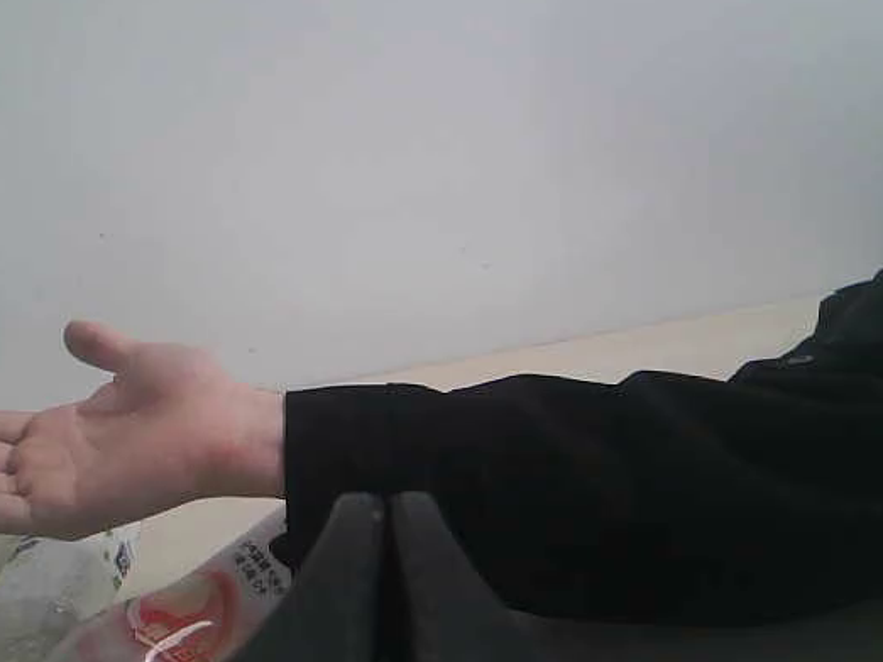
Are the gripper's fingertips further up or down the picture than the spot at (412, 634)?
In the picture, the gripper's fingertips appear further up.

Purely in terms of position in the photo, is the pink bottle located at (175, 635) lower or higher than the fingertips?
In the photo, the pink bottle located at (175, 635) appears lower than the fingertips.

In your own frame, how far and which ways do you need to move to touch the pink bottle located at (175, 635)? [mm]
Looks like 84 mm left, 165 mm down and 176 mm forward.

